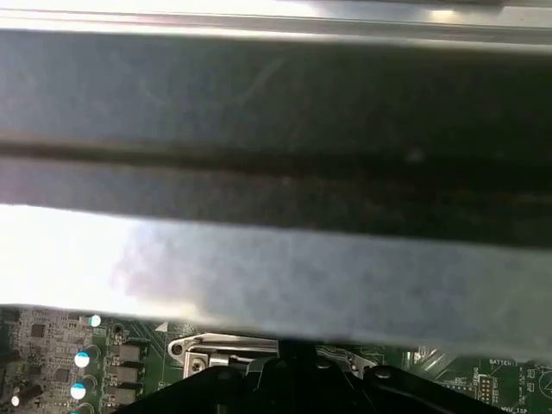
camera distance: the spot at pixel (x=65, y=374) less than the spot at pixel (x=426, y=398)? Return a boolean.
False
The spot at pixel (x=238, y=22) and the spot at pixel (x=21, y=356): which is further from the camera? Tell me briefly.
Probably the spot at pixel (x=238, y=22).
Check: the spot at pixel (x=483, y=367) nearer than 30 cm to camera? Return a boolean.
True
What's the camera depth reading for the spot at pixel (x=186, y=401)? Tell me briefly.
Estimated at 11.3 cm.
Is the spot at pixel (x=205, y=17) nearer than 50 cm to the camera or not? Return a boolean.
True
